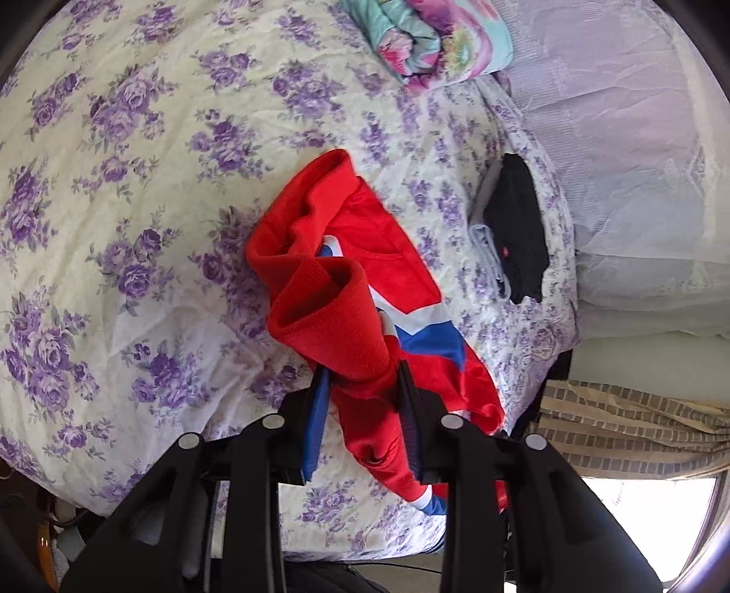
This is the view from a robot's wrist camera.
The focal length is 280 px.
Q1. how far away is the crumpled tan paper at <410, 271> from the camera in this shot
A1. I don't see the crumpled tan paper anywhere in the frame.

Q2. Where in the image do you see the floral bedspread, and how far from the camera (in cm)?
A2. <136, 227>, 12.4 cm

